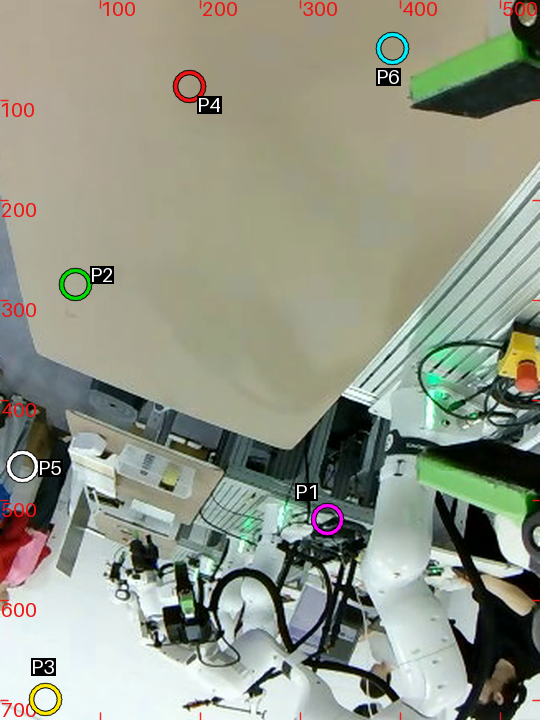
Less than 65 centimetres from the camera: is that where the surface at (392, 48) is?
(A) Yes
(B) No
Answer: (A) Yes
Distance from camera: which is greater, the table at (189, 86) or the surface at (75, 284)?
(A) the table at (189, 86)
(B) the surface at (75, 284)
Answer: (B) the surface at (75, 284)
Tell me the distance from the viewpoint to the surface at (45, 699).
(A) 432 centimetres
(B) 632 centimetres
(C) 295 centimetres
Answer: (A) 432 centimetres
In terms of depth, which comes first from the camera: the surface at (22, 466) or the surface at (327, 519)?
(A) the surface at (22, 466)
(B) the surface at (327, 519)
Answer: (B) the surface at (327, 519)
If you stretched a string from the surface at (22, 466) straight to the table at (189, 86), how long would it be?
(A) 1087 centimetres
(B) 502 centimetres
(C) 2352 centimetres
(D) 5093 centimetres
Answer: (B) 502 centimetres
